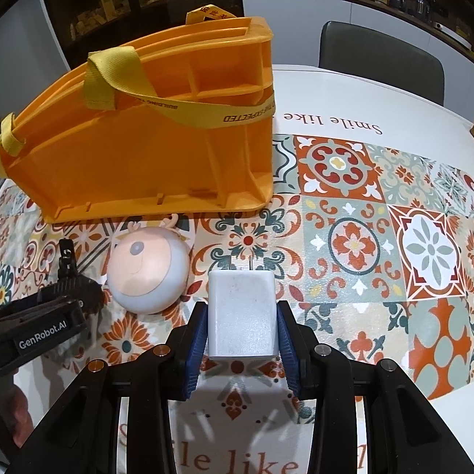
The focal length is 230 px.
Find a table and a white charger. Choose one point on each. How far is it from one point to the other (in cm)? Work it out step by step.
Table: at (346, 106), depth ≈ 27.9 cm
White charger: at (243, 315), depth ≈ 11.0 cm
Offset in the image plane ≈ 31.6 cm
Depth offset = 27.9 - 11.0 = 16.9 cm
Straight-line distance = √(offset in the image plane² + depth offset²) = √(31.6² + 16.9²) = 35.8 cm
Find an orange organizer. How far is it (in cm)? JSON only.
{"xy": [143, 160], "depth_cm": 14.9}
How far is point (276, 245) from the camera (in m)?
0.18
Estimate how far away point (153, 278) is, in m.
0.15
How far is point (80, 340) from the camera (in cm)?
15.8
